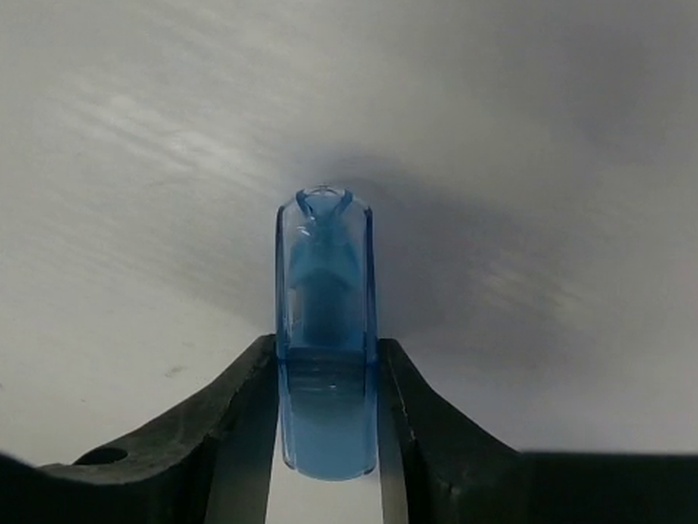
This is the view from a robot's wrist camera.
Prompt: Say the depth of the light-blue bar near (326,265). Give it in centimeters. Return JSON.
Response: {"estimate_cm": 12.9}

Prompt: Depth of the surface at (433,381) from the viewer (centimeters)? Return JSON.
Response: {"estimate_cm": 15.8}

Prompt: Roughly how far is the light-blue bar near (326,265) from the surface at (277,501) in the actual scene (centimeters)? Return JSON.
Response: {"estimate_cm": 10.0}

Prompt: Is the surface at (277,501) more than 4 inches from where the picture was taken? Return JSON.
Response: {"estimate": true}

